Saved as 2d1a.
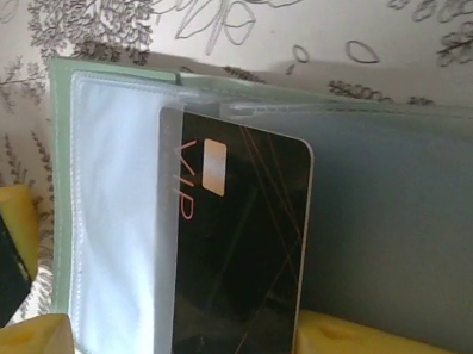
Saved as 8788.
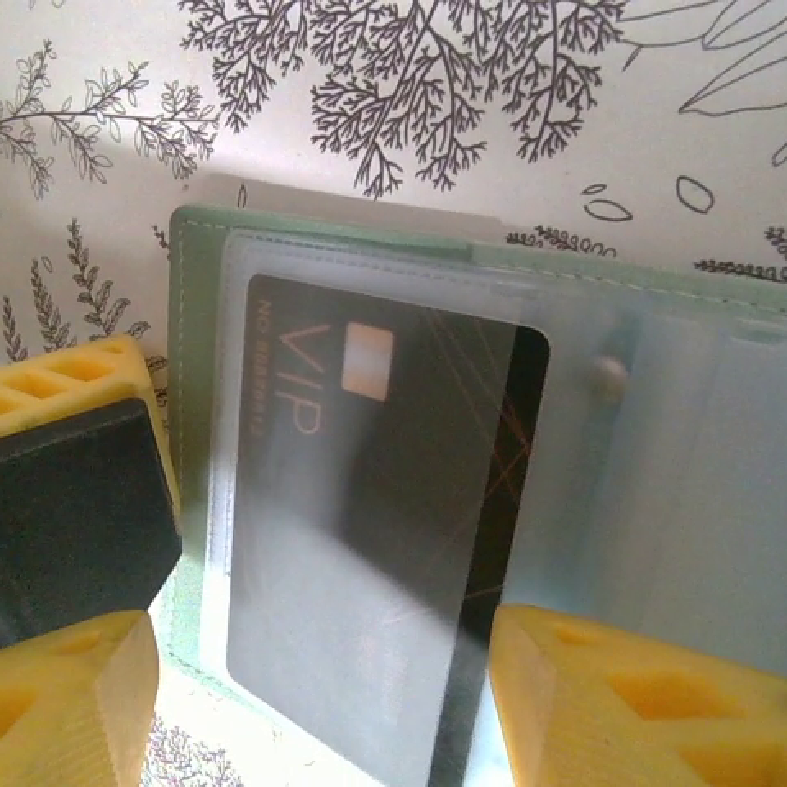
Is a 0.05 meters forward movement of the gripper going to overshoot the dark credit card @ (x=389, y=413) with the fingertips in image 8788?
yes

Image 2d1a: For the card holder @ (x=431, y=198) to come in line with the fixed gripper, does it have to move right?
no

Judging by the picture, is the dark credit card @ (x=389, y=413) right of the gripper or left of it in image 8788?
right

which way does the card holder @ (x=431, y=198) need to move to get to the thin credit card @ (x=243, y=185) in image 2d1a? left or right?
left

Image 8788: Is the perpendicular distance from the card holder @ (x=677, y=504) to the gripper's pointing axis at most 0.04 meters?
no

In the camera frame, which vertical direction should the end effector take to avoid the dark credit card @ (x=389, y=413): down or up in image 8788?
down

